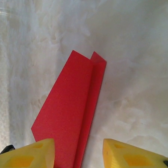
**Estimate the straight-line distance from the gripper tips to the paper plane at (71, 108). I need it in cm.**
About 5.8 centimetres.

